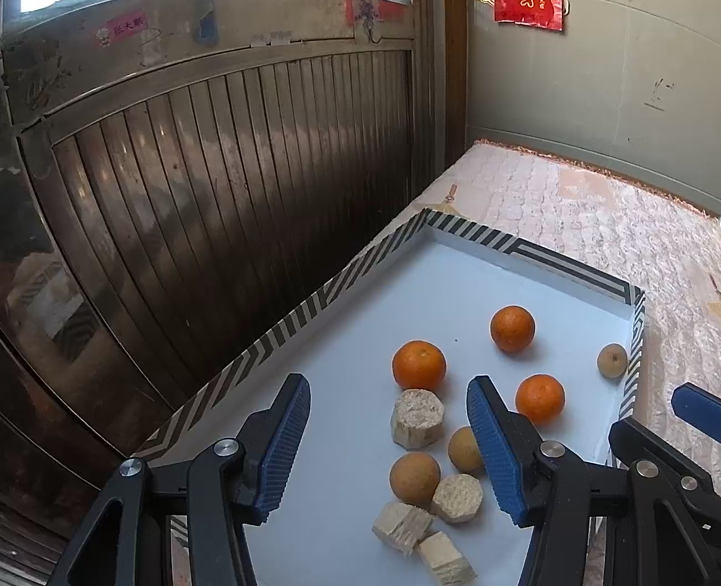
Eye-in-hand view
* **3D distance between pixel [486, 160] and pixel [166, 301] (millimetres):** 514
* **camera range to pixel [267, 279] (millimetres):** 394
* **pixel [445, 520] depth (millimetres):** 144
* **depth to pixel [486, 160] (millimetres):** 521
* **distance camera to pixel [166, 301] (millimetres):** 273
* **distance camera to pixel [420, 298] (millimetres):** 277
